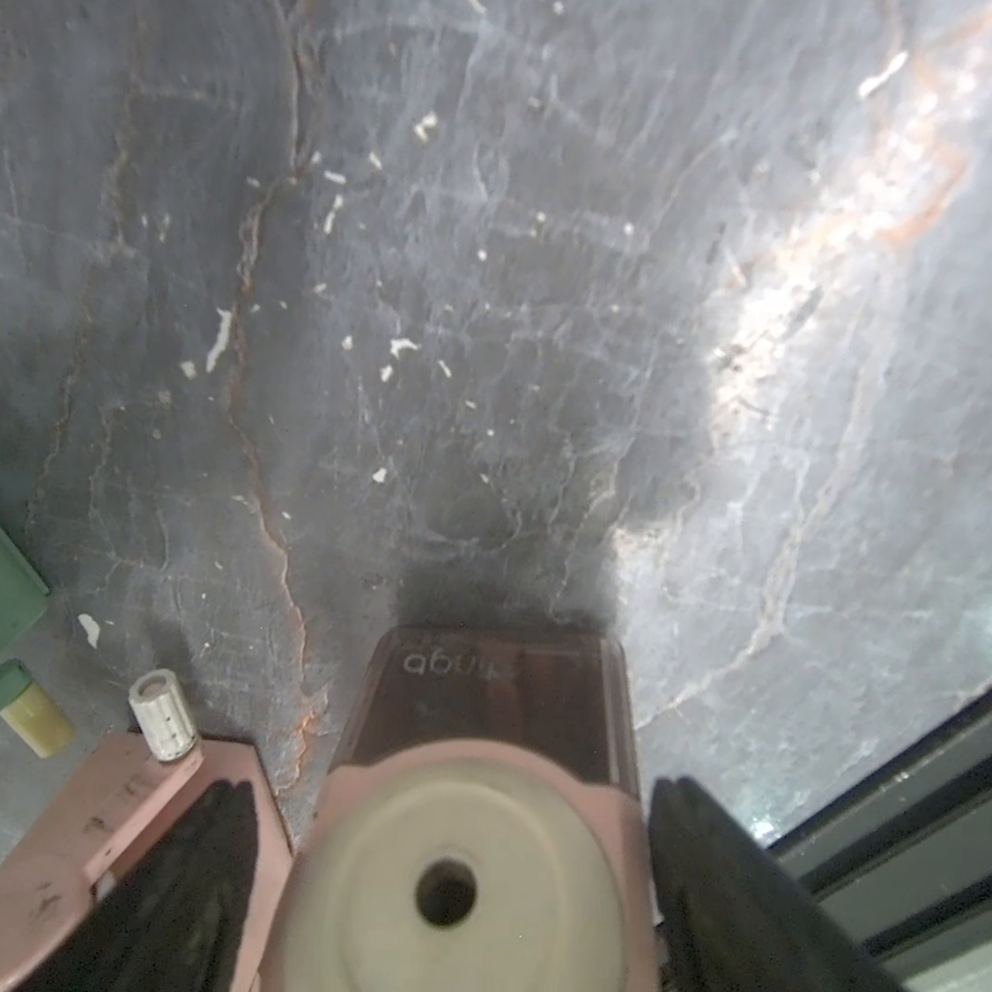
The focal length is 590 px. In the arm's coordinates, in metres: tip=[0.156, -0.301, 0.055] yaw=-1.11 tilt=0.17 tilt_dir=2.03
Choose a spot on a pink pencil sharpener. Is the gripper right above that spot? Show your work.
Pink pencil sharpener: at (460, 887)
Spot straight below the gripper: (448, 803)
Error right in the image: about 0.004 m
Error up in the image: about 0.000 m
Image right, in the arm's axes = (cos(yaw), sin(yaw)) = (cos(-1.11), sin(-1.11)) = (0.445, -0.896)
Image up, in the arm's axes = (-sin(yaw), cos(yaw)) = (0.896, 0.445)
Move = error right * image right + error up * image up = 0.004 * (0.445, -0.896) + 0.000 * (0.896, 0.445) = (0.002, -0.004) m
New position = tip + move = (0.156, -0.301) + (0.002, -0.004) = (0.158, -0.305) m
Distance to move = sqrt(0.002^2 + (-0.004)^2) = 0.004 m
Lined up (within 0.02 m)? 0.004 < 0.02, so yes
